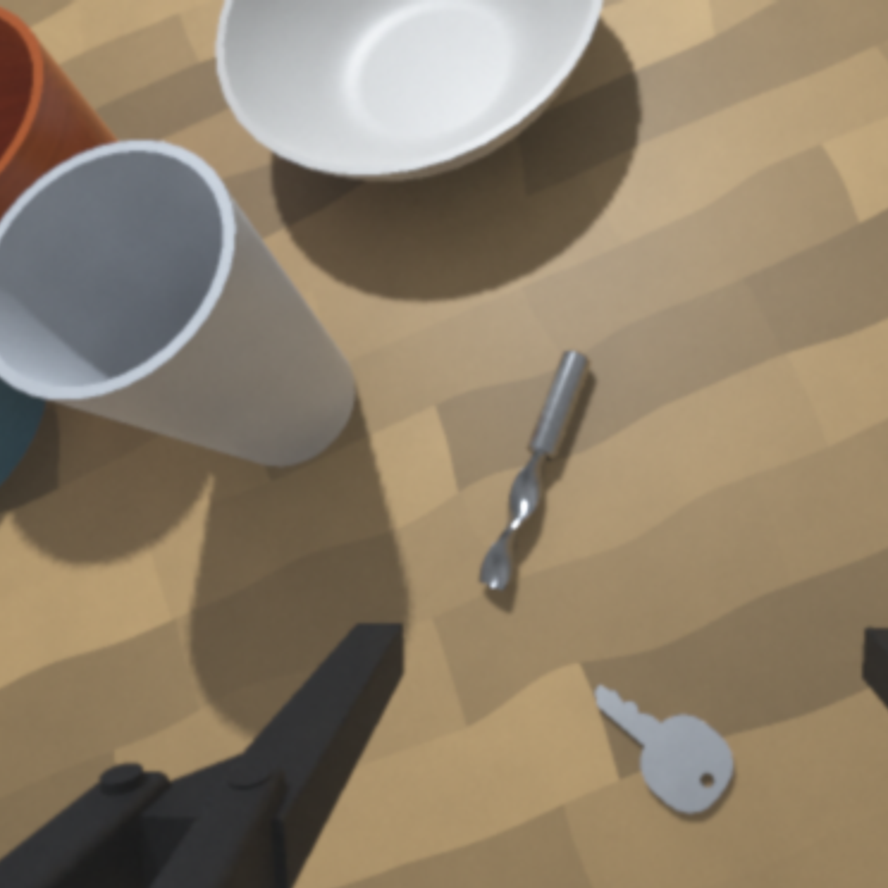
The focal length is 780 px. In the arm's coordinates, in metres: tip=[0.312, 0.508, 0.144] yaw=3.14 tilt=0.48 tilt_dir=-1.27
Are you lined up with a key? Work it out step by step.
Key: at (674, 753)
Going straight down, the gripper lands at: (657, 667)
Gap right in the picture ~ 0.004 m
Gap up in the picture ~ -0.024 m
Picture right, in the arm's axes = (cos(yaw), sin(yaw)) = (cos(3.14), sin(3.14)) = (-1.000, 0.002)
Picture up, in the arm's axes = (-sin(yaw), cos(yaw)) = (-0.002, -1.000)
Move = gap right * picture right + gap up * picture up = 0.004 * (-1.000, 0.002) + (-0.024) * (-0.002, -1.000) = (-0.004, 0.024) m
Goal = tip + move = (0.312, 0.508) + (-0.004, 0.024) = (0.308, 0.532) m
Length of the move = sqrt((-0.004)**2 + 0.024**2) = 0.024 m
Lined up (within 0.02 m)? 0.024 >= 0.02, so no
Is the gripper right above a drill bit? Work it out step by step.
Drill bit: at (533, 471)
Going straight down, the gripper lands at: (657, 667)
Gap right in the picture ~ -0.037 m
Gap up in the picture ~ 0.059 m
Picture right, in the arm's axes = (cos(yaw), sin(yaw)) = (cos(3.14), sin(3.14)) = (-1.000, 0.002)
Picture up, in the arm's axes = (-sin(yaw), cos(yaw)) = (-0.002, -1.000)
Move = gap right * picture right + gap up * picture up = -0.037 * (-1.000, 0.002) + 0.059 * (-0.002, -1.000) = (0.037, -0.059) m
Goal = tip + move = (0.312, 0.508) + (0.037, -0.059) = (0.349, 0.449) m
Length of the move = sqrt(0.037**2 + (-0.059)**2) = 0.070 m
Lined up (within 0.02 m)? 0.070 >= 0.02, so no
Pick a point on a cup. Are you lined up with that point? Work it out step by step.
Cup: at (134, 287)
Going straight down, the gripper lands at: (657, 667)
Gap right in the picture ~ -0.150 m
Gap up in the picture ~ 0.108 m
Picture right, in the arm's axes = (cos(yaw), sin(yaw)) = (cos(3.14), sin(3.14)) = (-1.000, 0.002)
Picture up, in the arm's axes = (-sin(yaw), cos(yaw)) = (-0.002, -1.000)
Move = gap right * picture right + gap up * picture up = -0.150 * (-1.000, 0.002) + 0.108 * (-0.002, -1.000) = (0.150, -0.108) m
Goal = tip + move = (0.312, 0.508) + (0.150, -0.108) = (0.462, 0.400) m
Length of the move = sqrt(0.150**2 + (-0.108)**2) = 0.185 m
Lined up (within 0.02 m)? 0.185 >= 0.02, so no
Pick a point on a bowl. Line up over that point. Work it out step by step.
Bowl: at (395, 77)
Going straight down, the gripper lands at: (657, 667)
Gap right in the picture ~ -0.096 m
Gap up in the picture ~ 0.224 m
Picture right, in the arm's axes = (cos(yaw), sin(yaw)) = (cos(3.14), sin(3.14)) = (-1.000, 0.002)
Picture up, in the arm's axes = (-sin(yaw), cos(yaw)) = (-0.002, -1.000)
Move = gap right * picture right + gap up * picture up = -0.096 * (-1.000, 0.002) + 0.224 * (-0.002, -1.000) = (0.096, -0.224) m
Goal = tip + move = (0.312, 0.508) + (0.096, -0.224) = (0.408, 0.284) m
Length of the move = sqrt(0.096**2 + (-0.224)**2) = 0.244 m
Lined up to begin with (within 0.02 m)? 0.244 >= 0.02, so no
